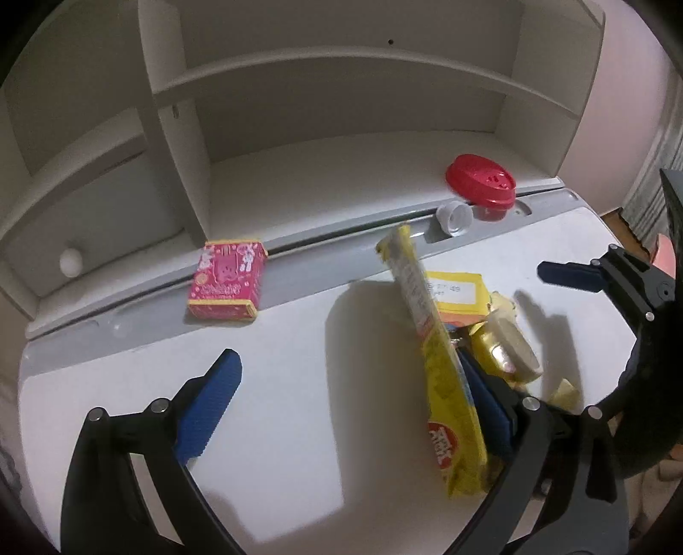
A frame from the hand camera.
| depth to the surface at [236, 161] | 26.9 centimetres |
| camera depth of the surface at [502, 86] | 15.5 centimetres |
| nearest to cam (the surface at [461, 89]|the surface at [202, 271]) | the surface at [202, 271] |
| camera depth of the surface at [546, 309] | 16.2 centimetres |
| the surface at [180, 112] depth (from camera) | 14.3 centimetres |
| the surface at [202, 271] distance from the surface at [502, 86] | 28.8 centimetres |
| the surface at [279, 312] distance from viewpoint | 15.7 centimetres |
